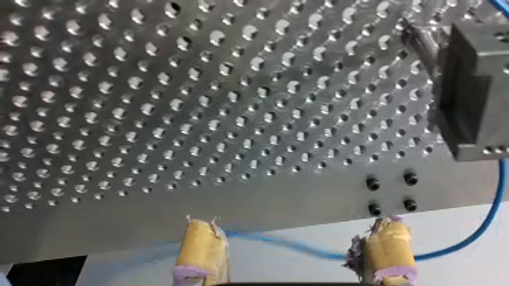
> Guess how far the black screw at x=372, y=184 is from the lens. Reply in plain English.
Looking through the camera, the black screw at x=372, y=184 is about 324 millimetres away.
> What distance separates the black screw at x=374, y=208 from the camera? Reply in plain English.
The scene depth at the black screw at x=374, y=208 is 343 millimetres.
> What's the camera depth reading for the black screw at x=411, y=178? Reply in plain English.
The range from the camera to the black screw at x=411, y=178 is 318 millimetres.
